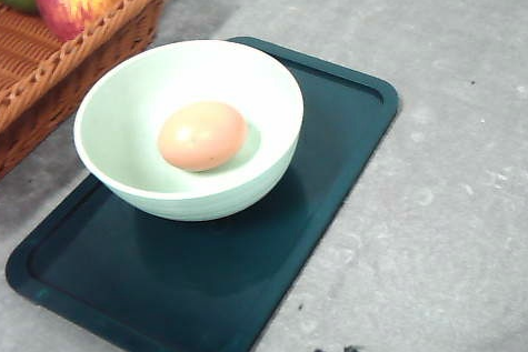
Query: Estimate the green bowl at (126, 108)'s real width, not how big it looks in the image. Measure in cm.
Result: Just about 12.8 centimetres.
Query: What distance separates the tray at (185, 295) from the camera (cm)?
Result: Estimated at 30.1 centimetres.
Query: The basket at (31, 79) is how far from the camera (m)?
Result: I'd estimate 0.317 metres.
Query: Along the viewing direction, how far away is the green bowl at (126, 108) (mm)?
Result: The depth is 325 millimetres.
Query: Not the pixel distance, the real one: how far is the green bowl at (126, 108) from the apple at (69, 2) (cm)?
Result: 10.8 centimetres
